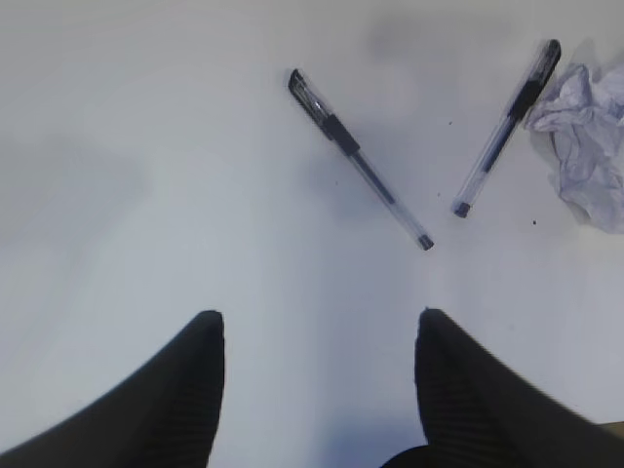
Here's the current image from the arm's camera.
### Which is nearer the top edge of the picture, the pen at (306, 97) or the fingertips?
the pen at (306, 97)

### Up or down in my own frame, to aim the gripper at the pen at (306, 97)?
up

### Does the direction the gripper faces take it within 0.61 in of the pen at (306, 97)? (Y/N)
N

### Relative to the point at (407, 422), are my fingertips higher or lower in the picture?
higher

